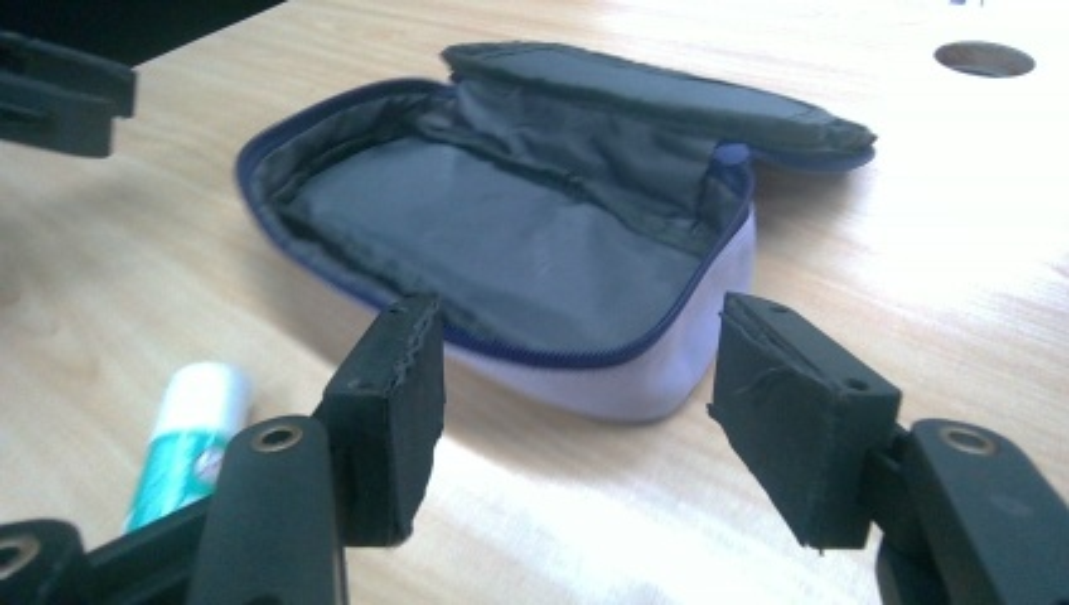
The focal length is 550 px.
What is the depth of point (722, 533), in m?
0.154
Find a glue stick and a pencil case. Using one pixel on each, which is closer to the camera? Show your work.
Glue stick: at (205, 397), depth ≈ 17.6 cm
Pencil case: at (528, 187), depth ≈ 26.2 cm
Comparison: 17.6 < 26.2
Answer: glue stick
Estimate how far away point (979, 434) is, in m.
0.064
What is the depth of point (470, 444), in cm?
18.0
